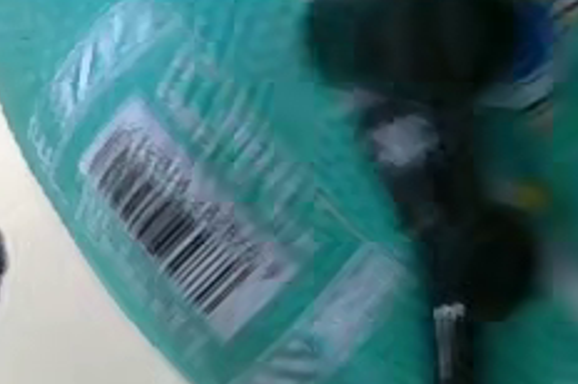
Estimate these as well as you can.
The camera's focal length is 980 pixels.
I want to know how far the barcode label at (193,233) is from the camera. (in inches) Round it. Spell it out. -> five inches
